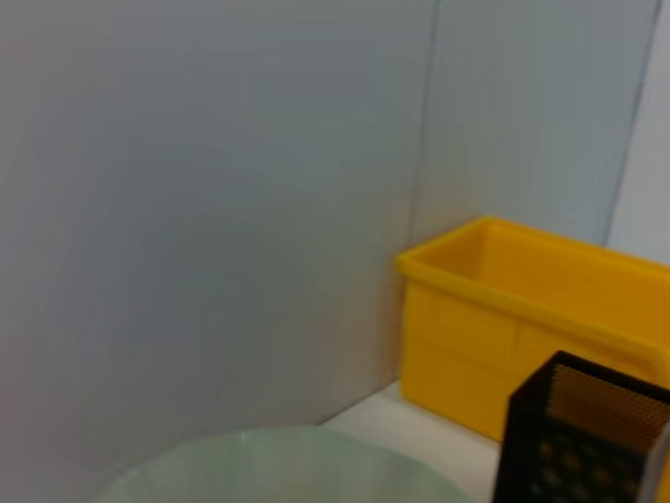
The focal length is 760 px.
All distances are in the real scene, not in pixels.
Query: The spot at (130, 144) is how far from the spot at (444, 183)?
Result: 28.2 centimeters
Query: What's the spatial distance between the spot at (576, 487) and the spot at (175, 90)?
Result: 27.6 centimeters
Query: Find the distance between the spot at (175, 90) and the camera.
Result: 35.9 centimeters
Query: depth from camera for the spot at (31, 476)
Result: 36.1 centimeters
